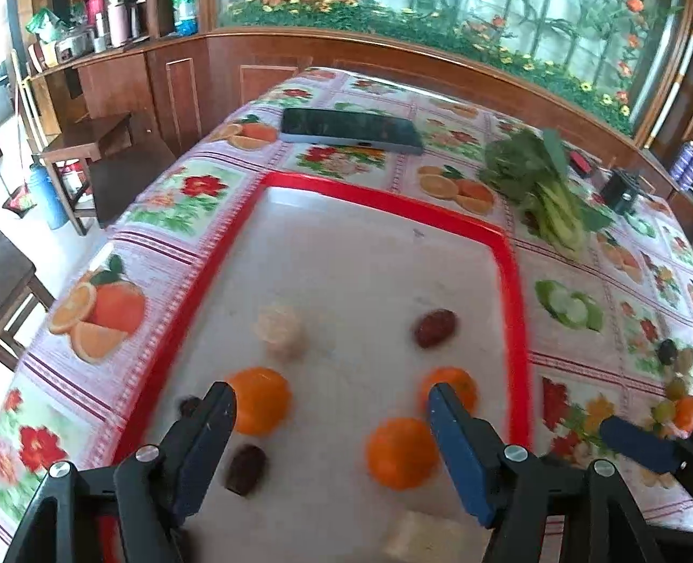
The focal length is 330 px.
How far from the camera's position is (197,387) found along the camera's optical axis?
166 millimetres

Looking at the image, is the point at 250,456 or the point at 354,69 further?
the point at 354,69

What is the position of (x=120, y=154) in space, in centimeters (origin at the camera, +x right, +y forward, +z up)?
(-68.5, 79.0, 40.3)

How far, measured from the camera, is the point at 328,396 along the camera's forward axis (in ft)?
0.577

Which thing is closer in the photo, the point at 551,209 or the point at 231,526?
the point at 231,526

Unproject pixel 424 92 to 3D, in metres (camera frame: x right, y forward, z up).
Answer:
(0.135, 0.486, 0.322)

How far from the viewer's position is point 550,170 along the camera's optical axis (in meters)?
0.312

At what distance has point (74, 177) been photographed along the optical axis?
116.9 cm

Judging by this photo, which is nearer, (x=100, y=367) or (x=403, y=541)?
(x=403, y=541)

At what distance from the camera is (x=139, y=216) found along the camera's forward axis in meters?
0.233

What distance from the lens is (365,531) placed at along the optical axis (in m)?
0.132

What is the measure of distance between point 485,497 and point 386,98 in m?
0.506

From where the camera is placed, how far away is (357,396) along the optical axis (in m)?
0.178

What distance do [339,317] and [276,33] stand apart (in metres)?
1.163

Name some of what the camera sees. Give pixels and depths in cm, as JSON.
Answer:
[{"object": "red-rimmed white tray", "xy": [384, 200], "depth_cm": 25.2}, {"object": "phone", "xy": [352, 130], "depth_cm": 35.2}]

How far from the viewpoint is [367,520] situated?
0.135m

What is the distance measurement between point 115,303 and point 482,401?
248 mm

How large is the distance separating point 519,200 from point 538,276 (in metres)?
0.094
